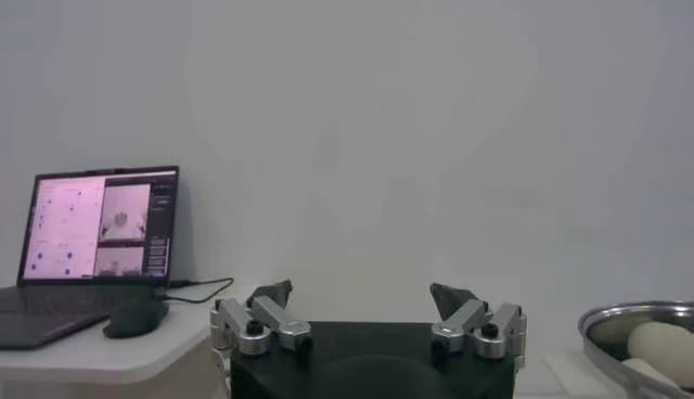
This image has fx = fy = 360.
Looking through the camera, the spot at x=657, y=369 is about 401 millimetres away.
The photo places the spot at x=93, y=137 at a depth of 803 millimetres.
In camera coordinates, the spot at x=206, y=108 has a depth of 751 millimetres.
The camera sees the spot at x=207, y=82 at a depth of 750 millimetres.
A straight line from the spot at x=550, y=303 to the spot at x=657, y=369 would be 227 millimetres long.
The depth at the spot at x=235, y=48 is 738 millimetres.
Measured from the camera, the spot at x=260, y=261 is 729 millimetres away.
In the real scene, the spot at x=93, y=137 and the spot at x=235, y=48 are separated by 391 millimetres, point to point.
